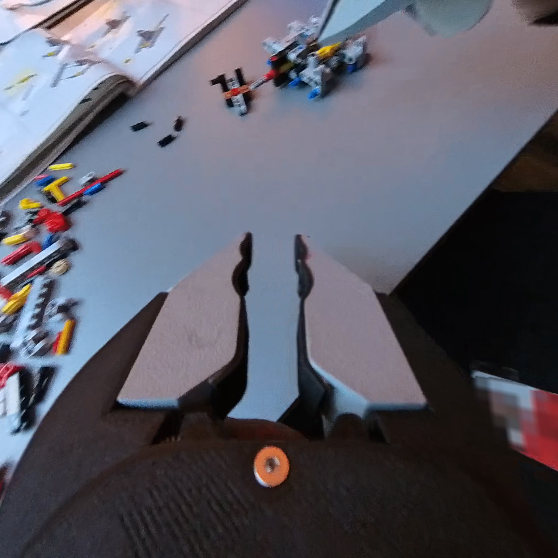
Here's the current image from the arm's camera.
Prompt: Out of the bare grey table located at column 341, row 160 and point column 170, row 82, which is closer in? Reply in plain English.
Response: In the comparison between the bare grey table located at column 341, row 160 and point column 170, row 82, the closer to the camera is the bare grey table located at column 341, row 160.

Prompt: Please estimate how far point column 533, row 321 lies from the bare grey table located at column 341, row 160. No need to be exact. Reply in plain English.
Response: The distance from point column 533, row 321 to the bare grey table located at column 341, row 160 is 7 inches.

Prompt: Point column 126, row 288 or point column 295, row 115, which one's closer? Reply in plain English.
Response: Checking point column 295, row 115 against point column 126, row 288, the one with less depth is point column 126, row 288.

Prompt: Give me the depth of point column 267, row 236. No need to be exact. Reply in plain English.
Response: From the look of it, point column 267, row 236 is 8 inches from the camera.

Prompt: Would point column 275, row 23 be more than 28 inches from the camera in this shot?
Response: Nope.

